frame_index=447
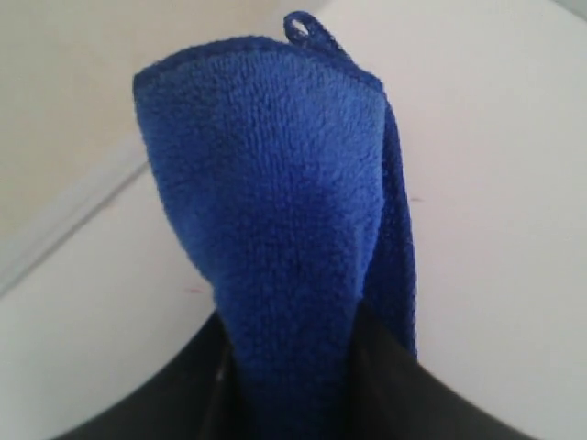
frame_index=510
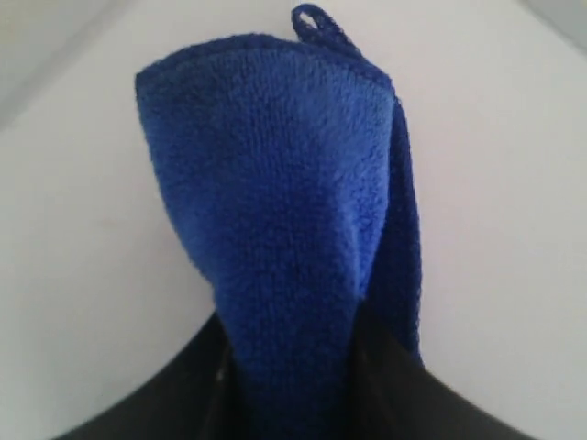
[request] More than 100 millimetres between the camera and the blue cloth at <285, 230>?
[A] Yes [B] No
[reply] B
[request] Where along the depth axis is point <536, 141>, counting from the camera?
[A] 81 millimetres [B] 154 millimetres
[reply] B
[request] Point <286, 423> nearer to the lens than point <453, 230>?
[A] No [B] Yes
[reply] B
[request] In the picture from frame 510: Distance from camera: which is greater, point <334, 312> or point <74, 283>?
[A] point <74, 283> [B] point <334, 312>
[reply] A
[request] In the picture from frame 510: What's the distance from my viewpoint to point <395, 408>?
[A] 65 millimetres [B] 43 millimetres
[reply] A
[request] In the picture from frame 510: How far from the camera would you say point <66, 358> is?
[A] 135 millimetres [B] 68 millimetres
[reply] A
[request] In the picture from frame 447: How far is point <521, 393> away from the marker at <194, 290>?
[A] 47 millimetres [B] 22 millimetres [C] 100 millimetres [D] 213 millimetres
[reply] C
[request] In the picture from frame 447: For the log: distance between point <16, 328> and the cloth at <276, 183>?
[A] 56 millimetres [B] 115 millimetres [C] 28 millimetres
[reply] B
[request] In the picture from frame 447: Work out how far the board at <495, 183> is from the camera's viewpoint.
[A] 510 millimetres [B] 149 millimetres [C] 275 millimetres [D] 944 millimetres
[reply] B
